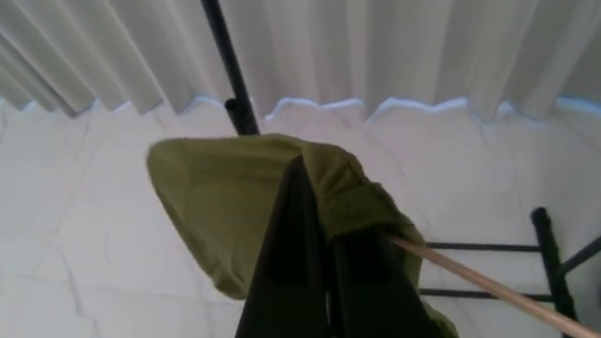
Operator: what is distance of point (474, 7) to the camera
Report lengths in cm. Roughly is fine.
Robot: 114 centimeters
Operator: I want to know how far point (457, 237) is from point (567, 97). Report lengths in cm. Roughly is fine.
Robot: 67 centimeters
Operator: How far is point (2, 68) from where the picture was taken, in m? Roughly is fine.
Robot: 1.51 meters
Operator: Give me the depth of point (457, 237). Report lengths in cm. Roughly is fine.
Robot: 121 centimeters
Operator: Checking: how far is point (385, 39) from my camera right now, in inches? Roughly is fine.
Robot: 50 inches
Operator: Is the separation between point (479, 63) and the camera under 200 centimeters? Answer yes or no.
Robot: yes
